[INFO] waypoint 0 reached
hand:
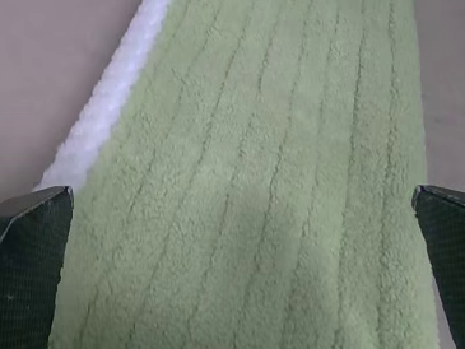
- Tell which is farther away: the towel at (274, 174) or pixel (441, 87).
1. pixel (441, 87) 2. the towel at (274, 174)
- 1.
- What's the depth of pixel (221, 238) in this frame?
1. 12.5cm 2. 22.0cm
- 1.
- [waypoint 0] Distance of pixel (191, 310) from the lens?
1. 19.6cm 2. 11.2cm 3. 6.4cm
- 2.
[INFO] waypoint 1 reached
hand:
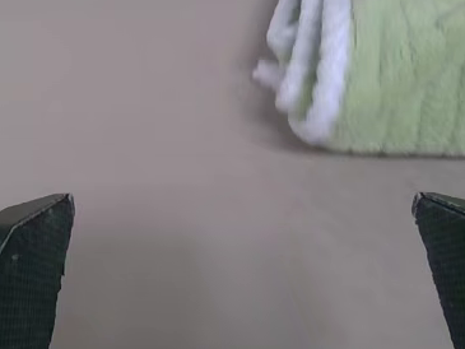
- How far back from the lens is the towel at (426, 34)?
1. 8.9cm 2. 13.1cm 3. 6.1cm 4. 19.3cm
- 4.
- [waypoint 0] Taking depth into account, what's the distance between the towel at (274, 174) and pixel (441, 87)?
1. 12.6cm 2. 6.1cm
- 1.
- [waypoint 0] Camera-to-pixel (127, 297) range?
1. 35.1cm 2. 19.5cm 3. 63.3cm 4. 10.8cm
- 4.
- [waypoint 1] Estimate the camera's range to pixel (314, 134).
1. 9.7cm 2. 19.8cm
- 2.
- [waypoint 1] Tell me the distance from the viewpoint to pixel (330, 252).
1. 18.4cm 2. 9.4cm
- 1.
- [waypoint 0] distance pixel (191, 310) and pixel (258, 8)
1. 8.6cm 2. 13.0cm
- 2.
